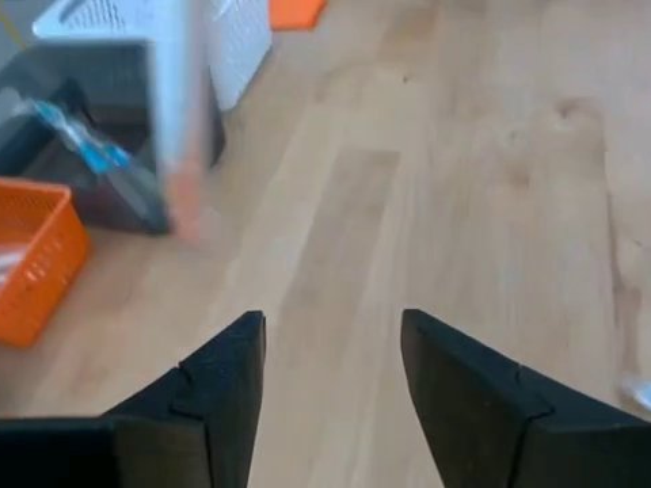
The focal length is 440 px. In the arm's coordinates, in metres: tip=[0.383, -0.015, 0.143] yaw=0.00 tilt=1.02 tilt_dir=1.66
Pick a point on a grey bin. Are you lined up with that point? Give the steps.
Grey bin: pixel (88, 79)
Where the gripper would land if it went straight down: (351, 461)
Offset right in the image ≈ -0.220 m
Offset up in the image ≈ 0.330 m
Image right, in the arm's axes = (cos(yaw), sin(yaw)) = (cos(0.00), sin(0.00)) = (1.000, 0.000)
Image up, in the arm's axes = (-sin(yaw), cos(yaw)) = (0.000, 1.000)
Move = offset right × image right + offset up × image up = -0.220 × (1.000, 0.000) + 0.330 × (0.000, 1.000) = (-0.220, 0.330) m
Target = tip + move = (0.383, -0.015) + (-0.220, 0.330) = (0.163, 0.315) m
Distance to move = √((-0.220)² + 0.330²) = 0.397 m
Lined up (within 0.02 m)? 0.397 ≥ 0.02, so no
